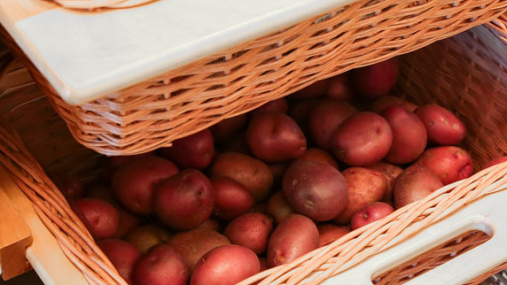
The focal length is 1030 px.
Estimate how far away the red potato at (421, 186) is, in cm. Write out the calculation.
Edges: (394, 205), (439, 178)
Real size: about 4.7 cm
Apparent size = sqrt((439 - 394)^2 + (205 - 178)^2) = 52 px
Distance = focal length * real size / apparent size = 1030 * 4.7 / 52 = 93.1 cm
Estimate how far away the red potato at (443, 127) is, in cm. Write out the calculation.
Edges: (415, 110), (463, 137)
Real size: about 5.3 cm
Apparent size = sqrt((463 - 415)^2 + (137 - 110)^2) = 55 px
Distance = focal length * real size / apparent size = 1030 * 5.3 / 55 = 99.3 cm
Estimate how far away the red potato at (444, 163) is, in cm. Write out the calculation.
Edges: (415, 163), (473, 163)
Real size: about 5.3 cm
Apparent size = 473 - 415 = 58 px
Distance = focal length * real size / apparent size = 1030 * 5.3 / 58 = 94.1 cm
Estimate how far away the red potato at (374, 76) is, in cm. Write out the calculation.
Edges: (351, 85), (398, 70)
Real size: about 4.9 cm
Apparent size = sqrt((398 - 351)^2 + (85 - 70)^2) = 49 px
Distance = focal length * real size / apparent size = 1030 * 4.9 / 49 = 103.0 cm
